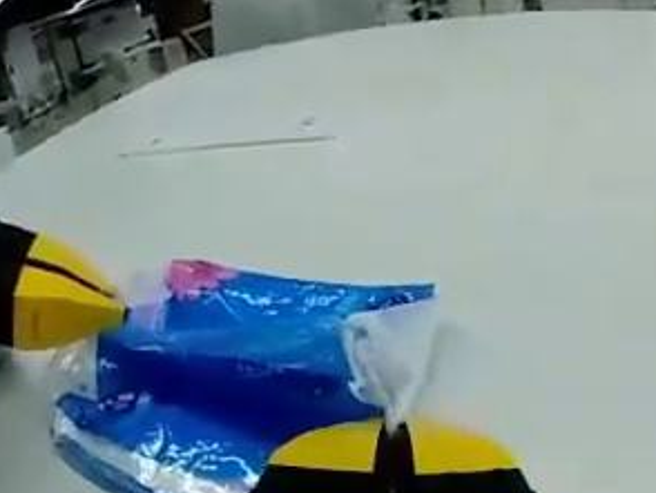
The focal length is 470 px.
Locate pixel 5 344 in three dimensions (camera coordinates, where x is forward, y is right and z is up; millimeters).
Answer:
(146, -124, -39)

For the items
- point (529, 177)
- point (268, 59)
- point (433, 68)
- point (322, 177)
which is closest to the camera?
point (529, 177)

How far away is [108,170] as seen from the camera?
461 mm

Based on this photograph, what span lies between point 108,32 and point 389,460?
6236mm

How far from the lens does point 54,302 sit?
0.505 feet

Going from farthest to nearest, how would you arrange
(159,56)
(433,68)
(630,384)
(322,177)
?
1. (159,56)
2. (433,68)
3. (322,177)
4. (630,384)

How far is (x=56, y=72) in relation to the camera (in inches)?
189.10

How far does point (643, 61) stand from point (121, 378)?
1.642 feet

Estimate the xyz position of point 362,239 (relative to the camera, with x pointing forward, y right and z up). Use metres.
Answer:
(0.225, 0.017, 0.003)

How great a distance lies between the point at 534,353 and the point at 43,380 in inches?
8.44

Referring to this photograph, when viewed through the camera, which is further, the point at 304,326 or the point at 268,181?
the point at 268,181

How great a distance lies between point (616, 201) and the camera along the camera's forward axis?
0.193m

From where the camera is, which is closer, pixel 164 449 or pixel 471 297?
pixel 164 449

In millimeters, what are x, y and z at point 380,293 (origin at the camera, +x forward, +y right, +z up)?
(171, 19, -17)

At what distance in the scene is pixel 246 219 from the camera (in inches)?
10.85

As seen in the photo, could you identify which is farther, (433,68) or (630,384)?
(433,68)

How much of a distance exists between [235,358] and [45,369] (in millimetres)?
126

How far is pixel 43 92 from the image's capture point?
477.3 cm

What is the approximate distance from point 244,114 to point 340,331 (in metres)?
0.390

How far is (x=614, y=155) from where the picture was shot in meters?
0.230

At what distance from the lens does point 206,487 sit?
0.125 metres

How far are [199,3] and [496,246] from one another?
307.4 cm

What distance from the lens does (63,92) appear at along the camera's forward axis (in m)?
4.895
